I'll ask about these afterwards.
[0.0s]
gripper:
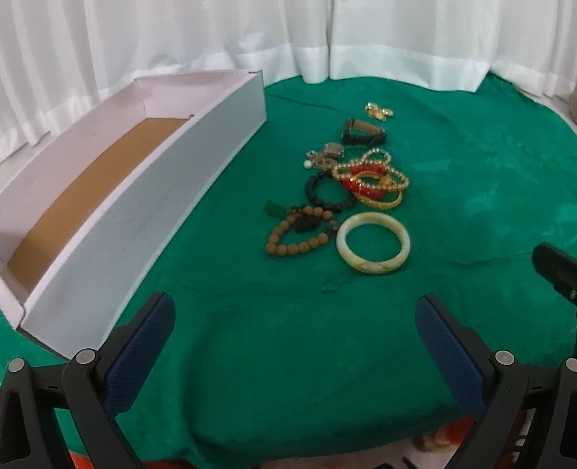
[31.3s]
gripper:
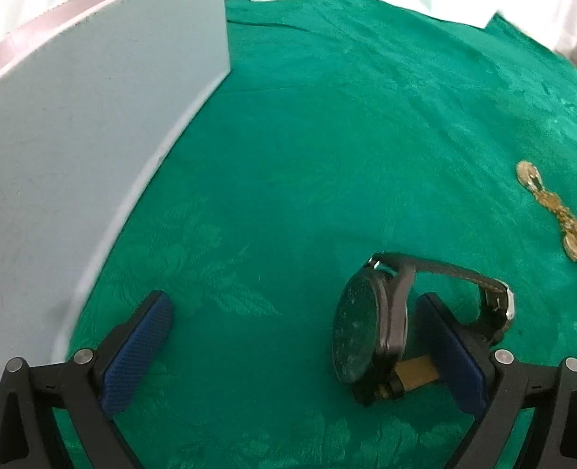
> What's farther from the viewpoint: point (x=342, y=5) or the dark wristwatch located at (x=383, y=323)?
Point (x=342, y=5).
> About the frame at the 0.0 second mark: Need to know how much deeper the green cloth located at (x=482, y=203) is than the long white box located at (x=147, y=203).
About 58mm.
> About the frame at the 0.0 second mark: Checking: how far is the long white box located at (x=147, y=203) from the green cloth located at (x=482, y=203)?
About 417mm.
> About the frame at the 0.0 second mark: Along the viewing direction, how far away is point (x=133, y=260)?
About 271mm.
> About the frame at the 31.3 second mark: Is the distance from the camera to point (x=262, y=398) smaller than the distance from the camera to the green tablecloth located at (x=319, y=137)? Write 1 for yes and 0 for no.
1
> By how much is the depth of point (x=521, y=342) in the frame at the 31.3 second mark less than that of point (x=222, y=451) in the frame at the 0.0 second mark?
85mm.
